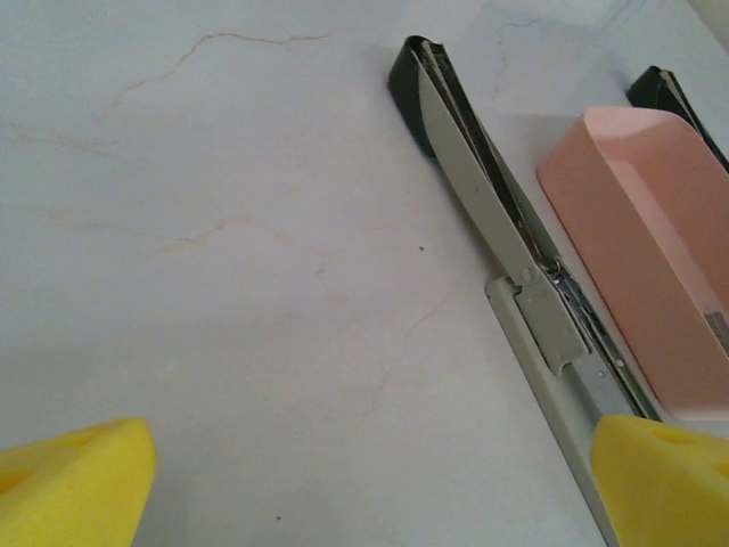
- the depth at the stapler @ column 501, row 228, in inches?
- I'd say 8.1 inches.
- the depth at pixel column 106, row 308, in inches?
- I'd say 5.5 inches.
- the depth at pixel column 206, row 470, in inches?
- I'd say 5.2 inches.
- the depth at pixel column 180, row 344, in inches?
- I'd say 5.7 inches.
